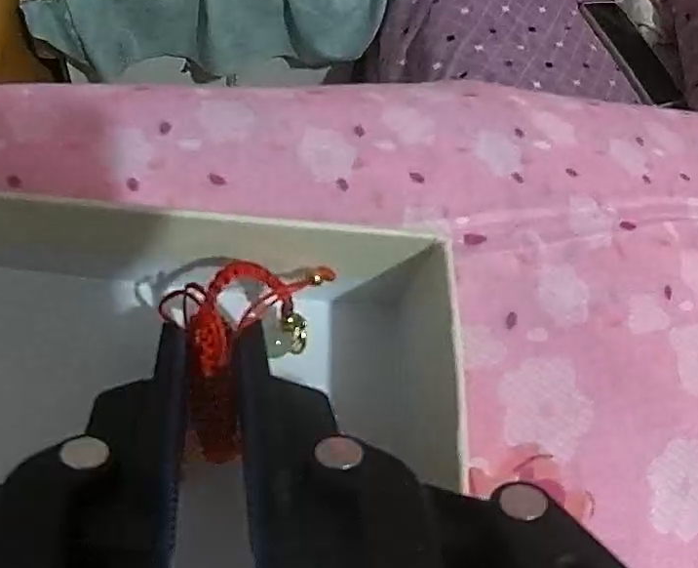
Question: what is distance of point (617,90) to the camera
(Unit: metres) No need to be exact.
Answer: 0.60

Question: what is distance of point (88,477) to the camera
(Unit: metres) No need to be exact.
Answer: 0.07

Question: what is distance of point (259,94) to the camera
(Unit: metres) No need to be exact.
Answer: 0.16

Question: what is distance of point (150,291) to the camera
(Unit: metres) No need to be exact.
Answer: 0.14

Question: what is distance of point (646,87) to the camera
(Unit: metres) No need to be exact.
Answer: 0.61

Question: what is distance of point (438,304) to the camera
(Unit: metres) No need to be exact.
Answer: 0.12

